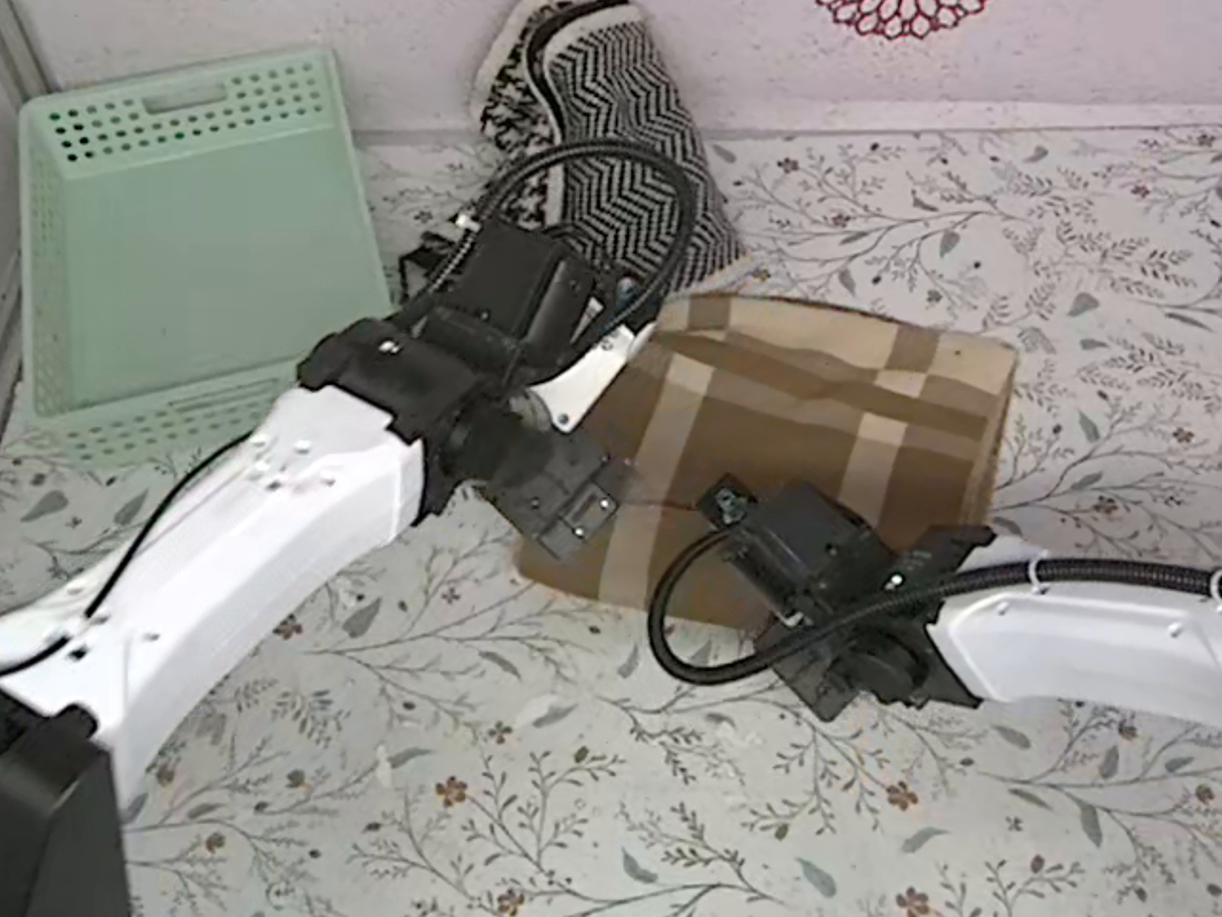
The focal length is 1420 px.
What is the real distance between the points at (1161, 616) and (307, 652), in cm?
59.4
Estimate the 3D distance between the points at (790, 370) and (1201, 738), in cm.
37.2
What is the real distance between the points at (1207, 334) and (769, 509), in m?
0.54
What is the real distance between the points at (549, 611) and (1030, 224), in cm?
52.2
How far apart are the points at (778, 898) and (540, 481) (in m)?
0.30
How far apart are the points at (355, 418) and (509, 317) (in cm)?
10.4
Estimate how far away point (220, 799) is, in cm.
87.5
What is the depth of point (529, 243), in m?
0.67
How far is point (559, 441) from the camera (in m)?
0.78
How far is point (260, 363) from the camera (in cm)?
100.4
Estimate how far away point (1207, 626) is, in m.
0.54
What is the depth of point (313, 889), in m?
0.84
